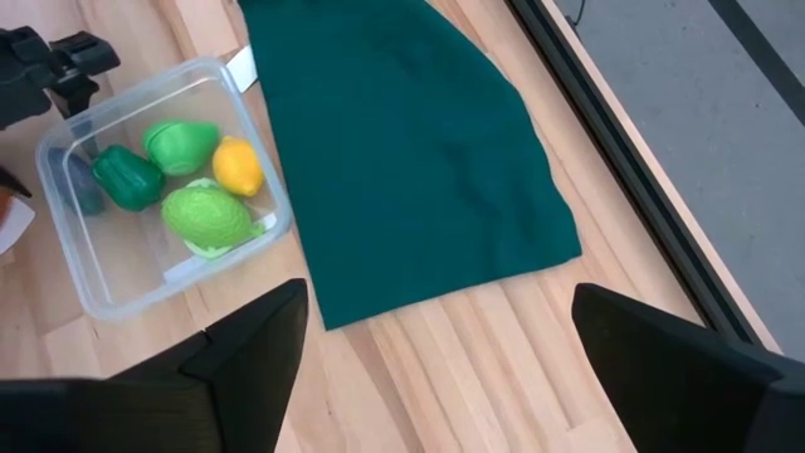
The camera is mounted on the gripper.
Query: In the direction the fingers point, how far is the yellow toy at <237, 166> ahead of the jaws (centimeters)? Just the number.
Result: 24
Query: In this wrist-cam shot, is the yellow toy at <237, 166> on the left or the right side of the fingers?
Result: left
